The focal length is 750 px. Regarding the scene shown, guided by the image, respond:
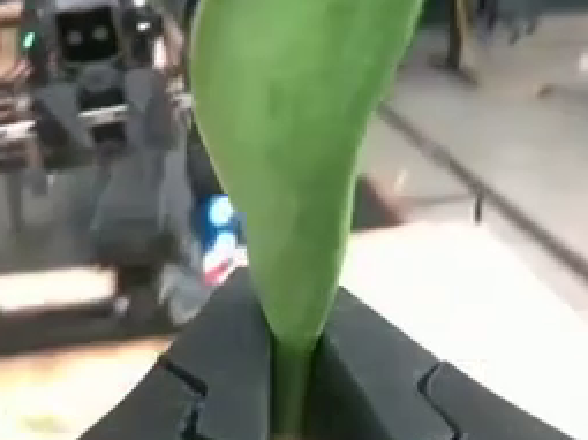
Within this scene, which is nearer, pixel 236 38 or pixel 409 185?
pixel 236 38

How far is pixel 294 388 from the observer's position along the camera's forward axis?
0.091m

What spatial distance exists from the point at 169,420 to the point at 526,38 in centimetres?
534.4

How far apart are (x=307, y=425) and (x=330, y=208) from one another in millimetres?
27

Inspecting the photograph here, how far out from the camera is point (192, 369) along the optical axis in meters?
0.074

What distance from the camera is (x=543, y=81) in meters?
4.692

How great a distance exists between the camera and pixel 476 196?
3.252m

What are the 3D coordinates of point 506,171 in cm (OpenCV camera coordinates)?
(95.2, -22.5, 349.8)

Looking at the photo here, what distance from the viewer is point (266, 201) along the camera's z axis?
0.274 feet

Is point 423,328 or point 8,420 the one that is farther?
point 8,420

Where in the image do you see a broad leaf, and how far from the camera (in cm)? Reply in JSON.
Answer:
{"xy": [333, 24], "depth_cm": 7.3}

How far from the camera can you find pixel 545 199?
3.210 meters

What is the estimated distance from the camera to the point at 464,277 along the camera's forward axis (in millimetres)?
663

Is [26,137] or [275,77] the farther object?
[26,137]

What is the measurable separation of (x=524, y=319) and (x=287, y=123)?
56.3 centimetres

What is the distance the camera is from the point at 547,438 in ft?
0.210

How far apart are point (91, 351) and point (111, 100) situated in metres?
0.402

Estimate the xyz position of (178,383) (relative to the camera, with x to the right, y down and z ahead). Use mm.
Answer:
(-11, 15, 70)
